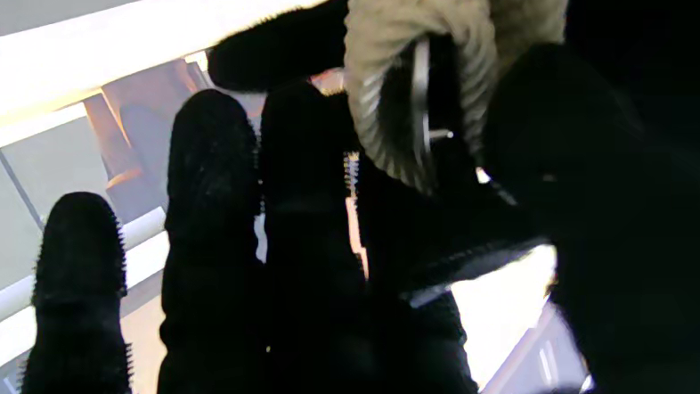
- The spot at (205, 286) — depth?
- 10.3 centimetres
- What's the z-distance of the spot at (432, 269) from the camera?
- 12.2 centimetres
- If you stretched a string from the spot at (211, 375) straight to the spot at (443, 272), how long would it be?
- 6.0 centimetres
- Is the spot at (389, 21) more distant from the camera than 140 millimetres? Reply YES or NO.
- NO
